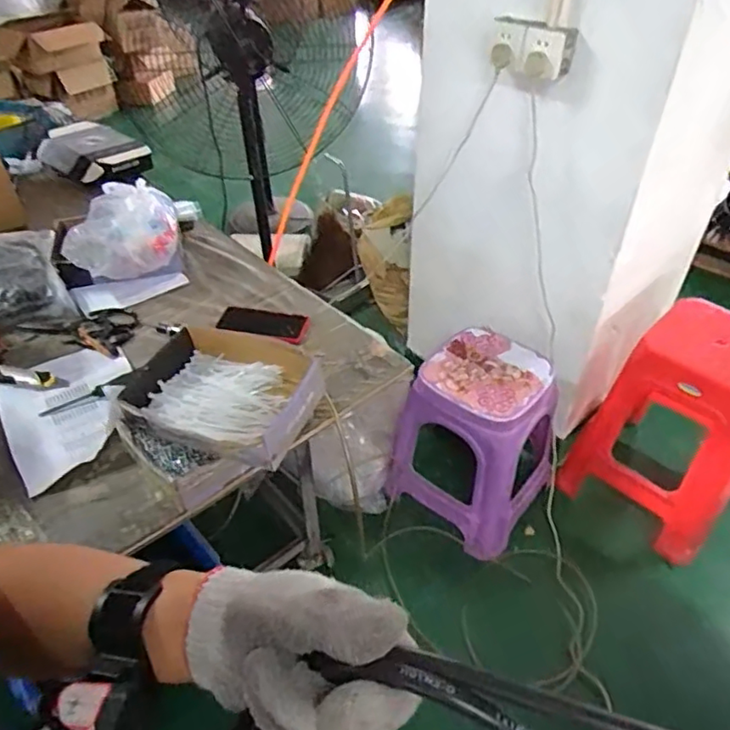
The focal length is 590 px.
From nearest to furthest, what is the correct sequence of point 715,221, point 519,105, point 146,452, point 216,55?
point 146,452
point 519,105
point 216,55
point 715,221

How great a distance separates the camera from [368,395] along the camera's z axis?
0.971m

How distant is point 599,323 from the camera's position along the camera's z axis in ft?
4.928

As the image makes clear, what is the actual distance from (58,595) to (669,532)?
156.0 centimetres

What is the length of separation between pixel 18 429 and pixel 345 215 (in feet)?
5.723

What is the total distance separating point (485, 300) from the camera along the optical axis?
71.60 inches

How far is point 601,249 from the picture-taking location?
1550mm

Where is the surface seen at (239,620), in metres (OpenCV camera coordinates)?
(-0.060, 0.123, 0.284)

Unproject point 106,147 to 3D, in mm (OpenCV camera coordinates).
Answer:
(-671, -565, 1532)

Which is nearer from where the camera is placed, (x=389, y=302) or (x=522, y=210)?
(x=522, y=210)

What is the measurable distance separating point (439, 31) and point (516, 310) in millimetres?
784

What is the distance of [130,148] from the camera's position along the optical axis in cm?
148.6

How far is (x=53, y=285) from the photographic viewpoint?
1.119 metres

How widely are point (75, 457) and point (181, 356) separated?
0.682 ft

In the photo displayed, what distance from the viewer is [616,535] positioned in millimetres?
1639

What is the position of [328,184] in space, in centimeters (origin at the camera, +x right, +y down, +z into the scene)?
(-15.3, -76.3, 249.5)

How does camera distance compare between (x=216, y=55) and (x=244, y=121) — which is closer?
(x=216, y=55)

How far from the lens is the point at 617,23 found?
1.176m

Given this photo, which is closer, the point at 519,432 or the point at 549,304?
the point at 519,432

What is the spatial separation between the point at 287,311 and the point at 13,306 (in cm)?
49.7

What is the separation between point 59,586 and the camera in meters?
0.381

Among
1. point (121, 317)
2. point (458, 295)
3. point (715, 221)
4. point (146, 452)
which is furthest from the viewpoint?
point (715, 221)

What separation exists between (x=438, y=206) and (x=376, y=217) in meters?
0.555
